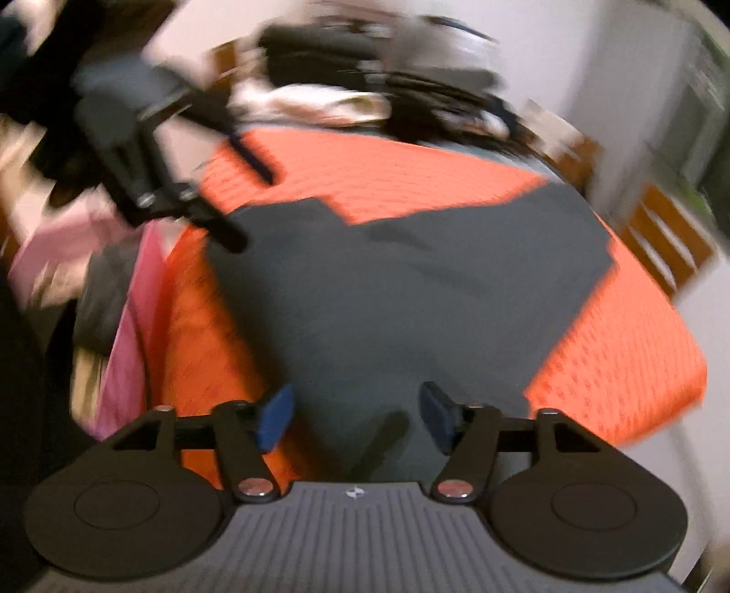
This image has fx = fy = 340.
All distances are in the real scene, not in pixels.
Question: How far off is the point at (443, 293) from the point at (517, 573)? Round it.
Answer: ~11 inches

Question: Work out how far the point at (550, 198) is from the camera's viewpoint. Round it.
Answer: ~22 inches

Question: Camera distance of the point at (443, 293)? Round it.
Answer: ~12 inches

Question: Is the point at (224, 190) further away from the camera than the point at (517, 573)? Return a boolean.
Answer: true

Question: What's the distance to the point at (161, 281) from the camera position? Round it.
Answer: ~19 inches

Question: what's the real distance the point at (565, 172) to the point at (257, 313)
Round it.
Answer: ~56 inches

